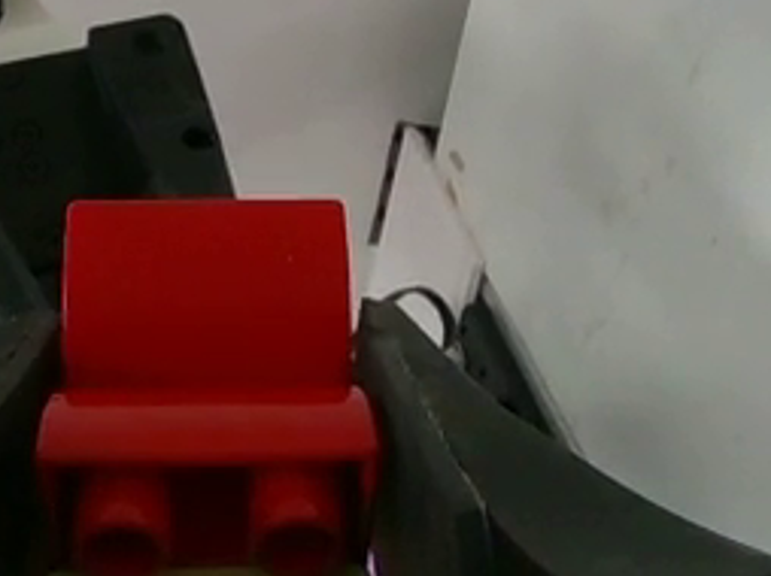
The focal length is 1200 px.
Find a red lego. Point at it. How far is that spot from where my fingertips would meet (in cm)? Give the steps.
Where the fingertips would meet: at (212, 327), depth ≈ 14.9 cm
Red lego: at (210, 435), depth ≈ 11.2 cm
Ahead = object depth - fingertip depth = 11.2 - 14.9 = -3.7 cm
Right of the fingertips ≈ 0.1 cm
Down from the fingertips ≈ 0.5 cm
Straight-line distance = √(ahead² + right² + down²) = √((-3.7)² + 0.1² + 0.5²) = 3.7 cm
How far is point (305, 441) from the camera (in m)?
0.11
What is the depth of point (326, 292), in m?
0.13
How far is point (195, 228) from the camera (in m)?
0.13
